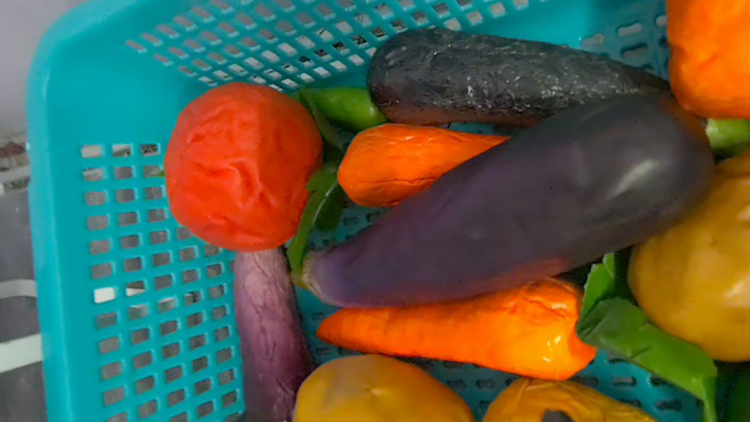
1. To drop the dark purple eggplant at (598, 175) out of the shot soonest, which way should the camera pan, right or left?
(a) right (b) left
b
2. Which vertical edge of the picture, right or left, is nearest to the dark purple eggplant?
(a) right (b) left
a
